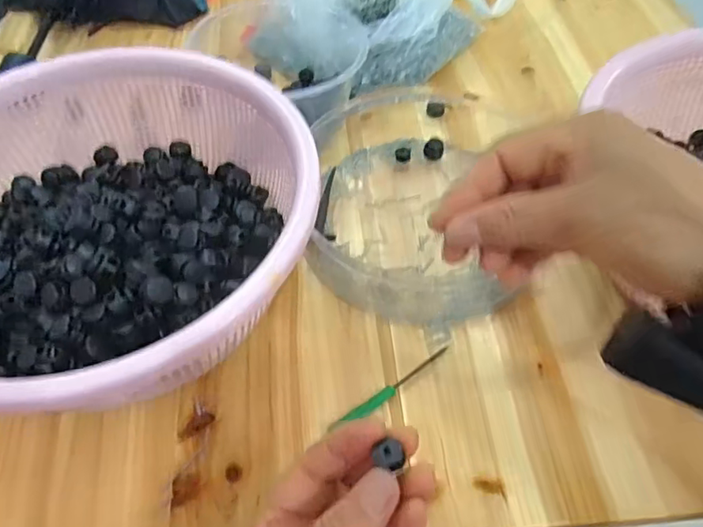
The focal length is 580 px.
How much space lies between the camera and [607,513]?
324mm

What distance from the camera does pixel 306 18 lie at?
1.796ft

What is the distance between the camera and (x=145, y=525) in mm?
327

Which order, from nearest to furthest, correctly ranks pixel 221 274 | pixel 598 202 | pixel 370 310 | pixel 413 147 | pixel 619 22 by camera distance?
pixel 598 202
pixel 221 274
pixel 370 310
pixel 413 147
pixel 619 22

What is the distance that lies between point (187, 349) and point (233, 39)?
1.464ft

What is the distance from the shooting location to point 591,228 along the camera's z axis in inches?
9.05

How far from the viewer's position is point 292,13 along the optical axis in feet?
1.817

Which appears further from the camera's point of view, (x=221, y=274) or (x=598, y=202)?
(x=221, y=274)

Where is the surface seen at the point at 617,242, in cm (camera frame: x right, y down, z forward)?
(10.5, -0.8, 22.7)

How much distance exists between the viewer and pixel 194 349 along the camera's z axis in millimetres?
287

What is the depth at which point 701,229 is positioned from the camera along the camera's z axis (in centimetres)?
21.0

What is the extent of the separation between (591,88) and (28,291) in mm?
387

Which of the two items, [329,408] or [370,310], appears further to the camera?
[370,310]

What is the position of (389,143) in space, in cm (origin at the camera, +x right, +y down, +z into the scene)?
(3.4, -10.6, 51.2)

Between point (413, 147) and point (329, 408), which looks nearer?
point (329, 408)

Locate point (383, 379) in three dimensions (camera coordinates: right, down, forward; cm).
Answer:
(2.1, 7.7, 37.8)

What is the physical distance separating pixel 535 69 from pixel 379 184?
0.236 m

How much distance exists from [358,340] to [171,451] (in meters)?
0.140

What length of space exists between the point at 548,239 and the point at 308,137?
0.189m

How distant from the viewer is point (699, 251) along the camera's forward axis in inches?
8.35

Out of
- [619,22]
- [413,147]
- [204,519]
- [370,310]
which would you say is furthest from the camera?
[619,22]

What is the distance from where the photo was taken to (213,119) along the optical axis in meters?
0.539

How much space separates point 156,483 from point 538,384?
246mm
